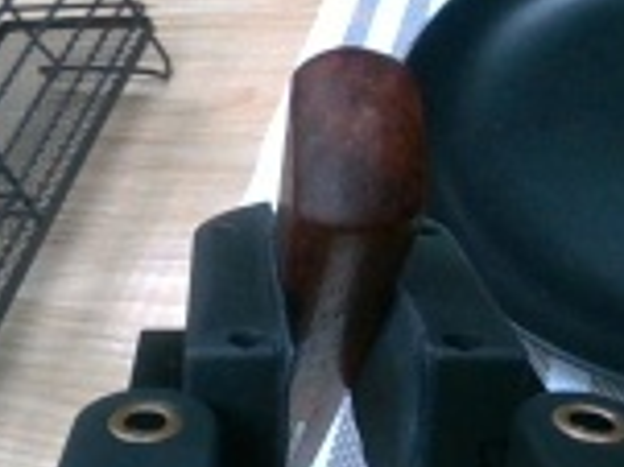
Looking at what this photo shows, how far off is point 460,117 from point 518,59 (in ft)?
0.113

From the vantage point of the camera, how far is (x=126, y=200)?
0.355 metres

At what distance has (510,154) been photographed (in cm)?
31.0

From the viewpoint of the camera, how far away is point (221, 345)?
0.250ft

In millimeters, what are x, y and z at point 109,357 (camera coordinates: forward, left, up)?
(308, 71, -43)

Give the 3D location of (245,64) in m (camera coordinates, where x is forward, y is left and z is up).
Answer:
(0.388, 0.029, 0.073)

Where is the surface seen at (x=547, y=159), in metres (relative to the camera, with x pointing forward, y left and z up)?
(0.305, -0.077, 0.025)

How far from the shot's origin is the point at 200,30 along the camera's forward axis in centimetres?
41.2

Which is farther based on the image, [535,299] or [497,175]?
[497,175]

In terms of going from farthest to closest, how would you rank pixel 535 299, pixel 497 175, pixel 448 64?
pixel 448 64
pixel 497 175
pixel 535 299

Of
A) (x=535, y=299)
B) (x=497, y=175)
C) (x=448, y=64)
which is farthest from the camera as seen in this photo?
(x=448, y=64)

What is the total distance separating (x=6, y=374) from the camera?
1.034 ft

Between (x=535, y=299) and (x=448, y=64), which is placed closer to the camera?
(x=535, y=299)

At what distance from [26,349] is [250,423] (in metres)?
0.264

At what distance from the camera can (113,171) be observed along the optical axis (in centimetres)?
36.7

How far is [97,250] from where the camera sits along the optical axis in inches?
13.46

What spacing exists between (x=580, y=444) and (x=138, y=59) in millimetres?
326

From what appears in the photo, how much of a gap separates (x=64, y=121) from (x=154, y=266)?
0.330 ft

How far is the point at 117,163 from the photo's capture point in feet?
1.215

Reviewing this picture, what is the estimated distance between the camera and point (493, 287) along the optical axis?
26.5 centimetres

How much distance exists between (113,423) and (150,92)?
0.337 m

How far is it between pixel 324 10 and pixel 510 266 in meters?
0.170
